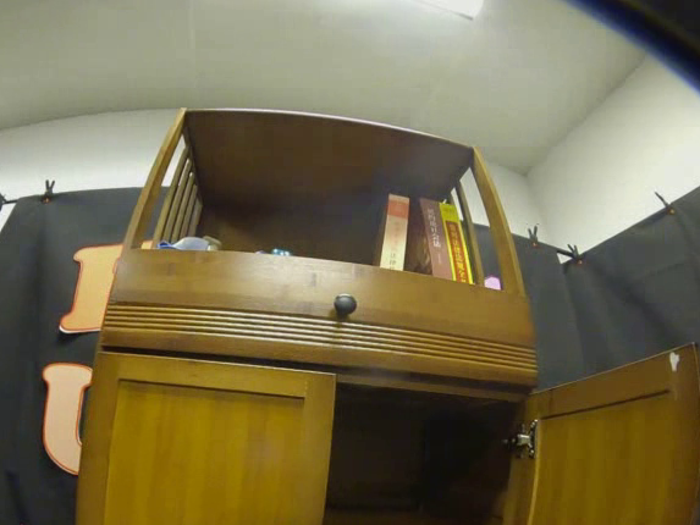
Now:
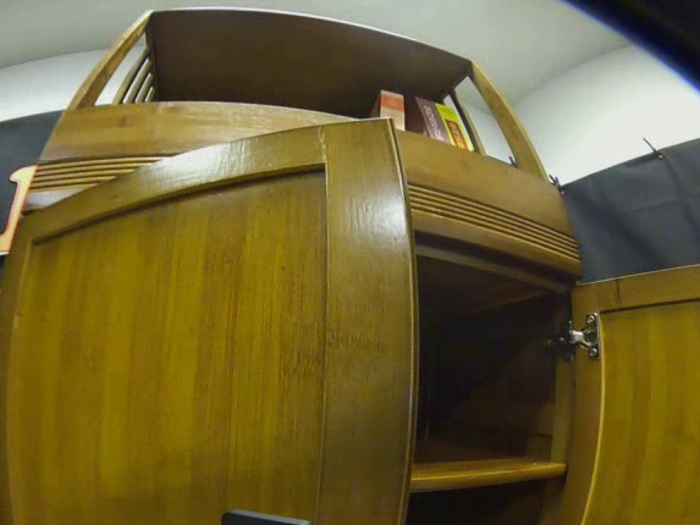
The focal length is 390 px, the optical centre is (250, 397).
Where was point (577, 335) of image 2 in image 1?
[523, 437]
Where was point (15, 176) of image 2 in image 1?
[78, 255]
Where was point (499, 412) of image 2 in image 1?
[471, 493]
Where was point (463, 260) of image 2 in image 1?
[426, 387]
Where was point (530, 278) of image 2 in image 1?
[484, 393]
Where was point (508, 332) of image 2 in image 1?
[482, 427]
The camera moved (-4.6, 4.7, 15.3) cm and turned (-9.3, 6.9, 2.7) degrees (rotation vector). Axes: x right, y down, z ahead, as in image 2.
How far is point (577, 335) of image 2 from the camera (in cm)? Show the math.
In image 1: (523, 437)
Lens distortion: too large to triangulate
Estimated depth ≈ 30.6 cm
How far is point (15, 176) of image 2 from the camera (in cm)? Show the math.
In image 1: (78, 255)
Lens distortion: too large to triangulate
Estimated depth ≈ 73.0 cm
